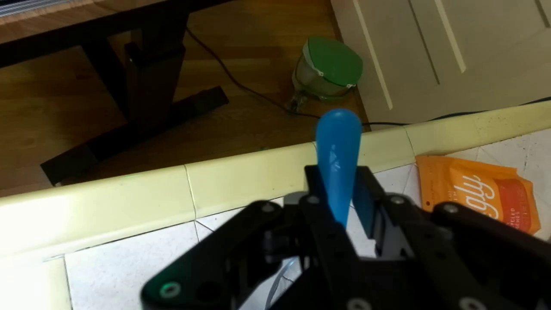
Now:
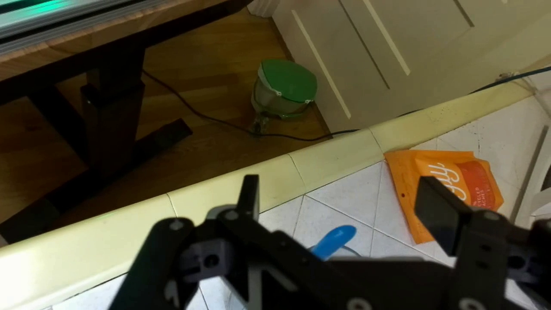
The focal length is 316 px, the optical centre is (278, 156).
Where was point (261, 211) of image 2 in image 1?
[275, 196]
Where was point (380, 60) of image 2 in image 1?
[435, 51]
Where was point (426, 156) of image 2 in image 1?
[463, 166]
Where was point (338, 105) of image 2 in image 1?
[382, 94]
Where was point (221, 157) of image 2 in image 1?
[253, 130]
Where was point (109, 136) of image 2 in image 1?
[148, 96]
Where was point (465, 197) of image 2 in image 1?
[496, 216]
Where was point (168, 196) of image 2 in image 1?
[185, 168]
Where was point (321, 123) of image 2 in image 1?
[360, 110]
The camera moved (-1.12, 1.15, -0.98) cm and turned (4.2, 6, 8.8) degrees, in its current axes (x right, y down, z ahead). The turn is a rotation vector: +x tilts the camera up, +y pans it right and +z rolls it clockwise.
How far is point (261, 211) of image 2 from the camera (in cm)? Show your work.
In image 1: (275, 196)
Lens distortion: small
With the camera's turn undone = (275, 196) rotated by (-4.2, -6, -8.8) degrees = (250, 223)
Parallax in y = 223 - 211 = 12 px
Pixels from centre = 223 - 156 = 67 px
Depth = (focal length * move down - pixels from centre * move ahead) / parallax = (316 * 1.15 - 67 * (-0.98)) / 12 = (363.4 - (-65.66)) / 12 = 429.06 / 12 = 35.8 cm
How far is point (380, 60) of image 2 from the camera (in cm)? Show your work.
In image 1: (435, 51)
Lens distortion: small
With the camera's turn undone = (435, 51) rotated by (-4.2, -6, -8.8) degrees = (378, 61)
Parallax in x = 378 - 380 = -2 px, too small to triangulate
Depth: about 125.1 cm
